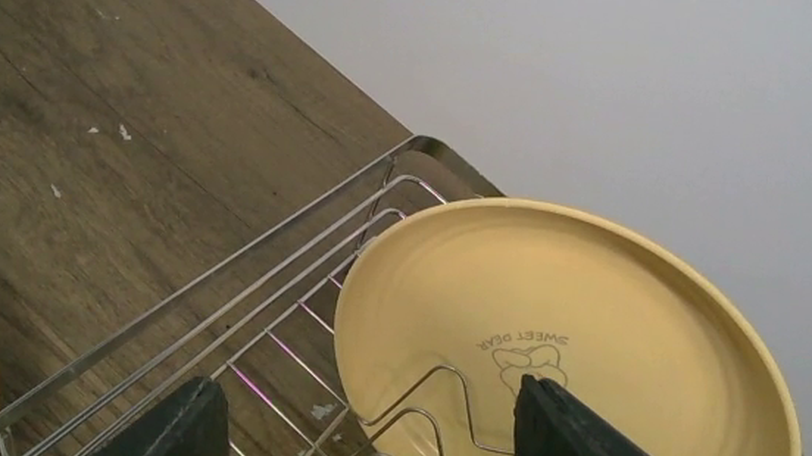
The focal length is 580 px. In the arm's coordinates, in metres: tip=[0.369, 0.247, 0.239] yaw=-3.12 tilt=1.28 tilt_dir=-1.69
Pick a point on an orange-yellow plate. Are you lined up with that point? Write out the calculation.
Orange-yellow plate: at (499, 290)
Going straight down, the gripper lands: below the picture
Gap right in the picture ≈ 0.106 m
Gap up in the picture ≈ 0.121 m
Picture right, in the arm's axes = (cos(yaw), sin(yaw)) = (cos(-3.12), sin(-3.12)) = (-1.000, -0.022)
Picture up, in the arm's axes = (-sin(yaw), cos(yaw)) = (0.022, -1.000)
Move = gap right × picture right + gap up × picture up = 0.106 × (-1.000, -0.022) + 0.121 × (0.022, -1.000) = (-0.103, -0.123) m
Goal = tip + move = (0.369, 0.247) + (-0.103, -0.123) = (0.266, 0.124) m
Distance to move = √((-0.103)² + (-0.123)²) = 0.160 m
Lined up (within 0.02 m)? 0.160 ≥ 0.02, so no
